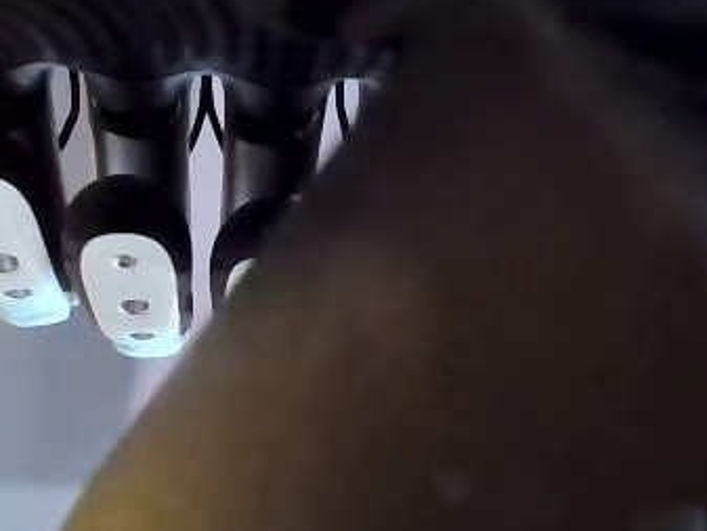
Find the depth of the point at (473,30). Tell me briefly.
About 7 centimetres.
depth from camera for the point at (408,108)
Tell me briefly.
Maybe 7 centimetres.
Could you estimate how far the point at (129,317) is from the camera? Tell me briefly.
Around 12 centimetres.
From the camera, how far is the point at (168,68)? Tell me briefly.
Approximately 8 centimetres.
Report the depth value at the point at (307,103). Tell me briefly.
The camera is 10 centimetres from the point at (307,103).
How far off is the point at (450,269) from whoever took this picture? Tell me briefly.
Roughly 6 centimetres from the viewpoint.
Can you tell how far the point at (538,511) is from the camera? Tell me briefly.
It's about 5 centimetres away.
